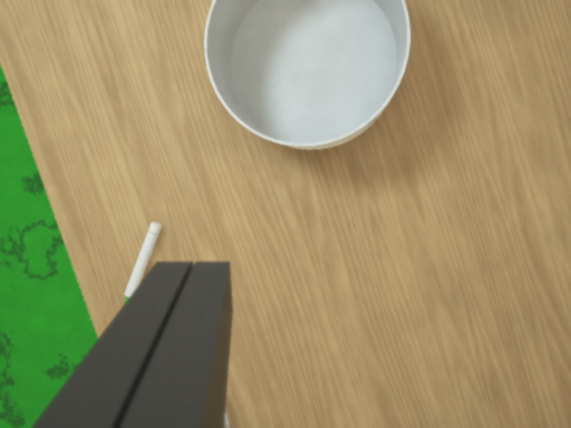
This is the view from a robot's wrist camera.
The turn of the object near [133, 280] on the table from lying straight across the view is 67 deg.
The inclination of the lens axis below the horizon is 81 deg.
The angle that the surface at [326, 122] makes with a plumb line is 90 deg.
